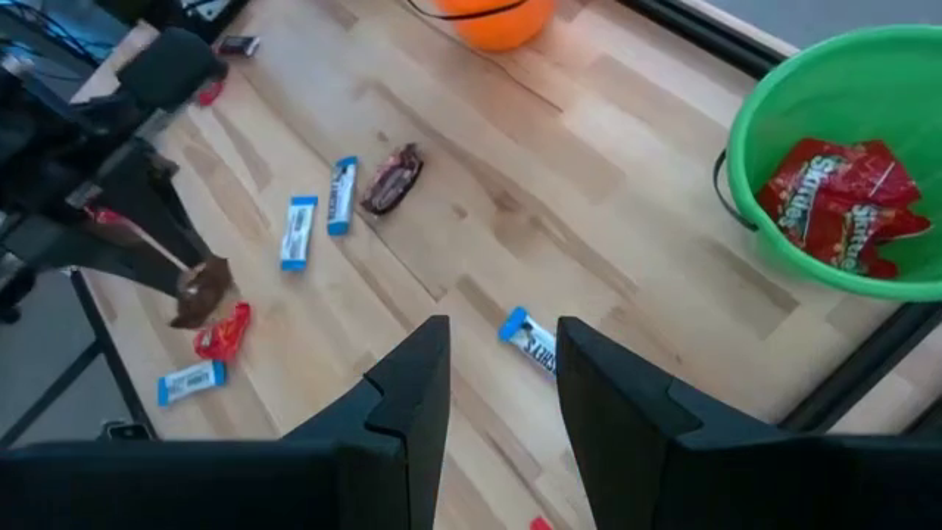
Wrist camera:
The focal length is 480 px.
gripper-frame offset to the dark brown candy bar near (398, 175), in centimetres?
left 9.0, down 4.2, forward 43.8
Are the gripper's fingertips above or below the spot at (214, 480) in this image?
above
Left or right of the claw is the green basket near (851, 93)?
right
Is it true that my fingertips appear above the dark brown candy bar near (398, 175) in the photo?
no
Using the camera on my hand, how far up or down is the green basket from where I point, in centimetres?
up 5.0
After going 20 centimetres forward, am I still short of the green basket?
yes
